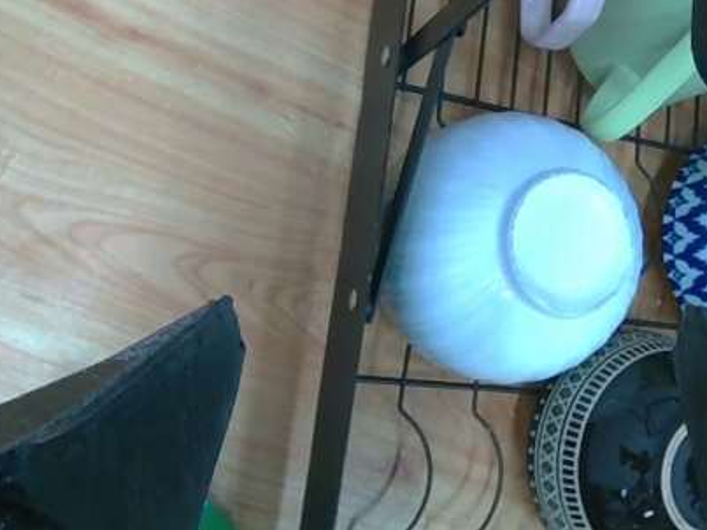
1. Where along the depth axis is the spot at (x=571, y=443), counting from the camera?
Roughly 312 mm.
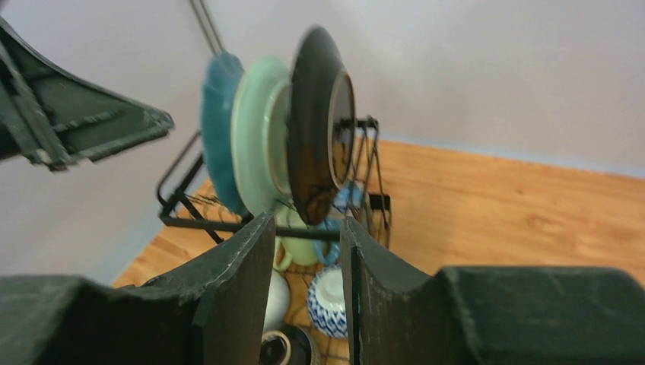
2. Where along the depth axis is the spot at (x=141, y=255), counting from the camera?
Roughly 721 mm.
